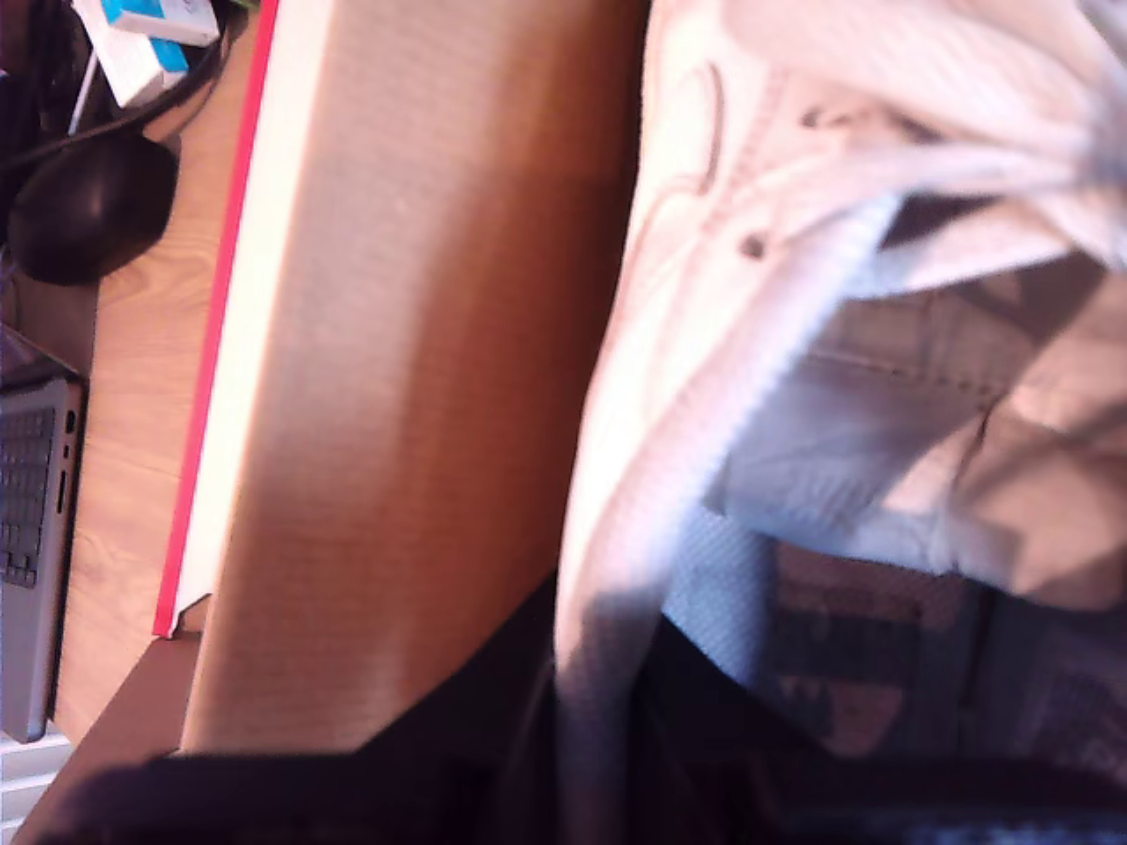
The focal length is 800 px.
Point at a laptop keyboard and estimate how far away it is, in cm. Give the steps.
Position in the image: (27, 511)
Opposite edges: (27, 412), (27, 587)
Span in the image = 587 - 412 = 175 px
True span ≈ 12.0 cm
Depth = focal length × true span / span in the image = 800 × 12.0 / 175 = 54.9 cm
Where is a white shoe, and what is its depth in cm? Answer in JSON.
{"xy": [740, 352], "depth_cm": 9.5}
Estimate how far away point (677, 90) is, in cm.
12.3
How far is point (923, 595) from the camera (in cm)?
16.4
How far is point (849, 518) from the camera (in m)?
0.162
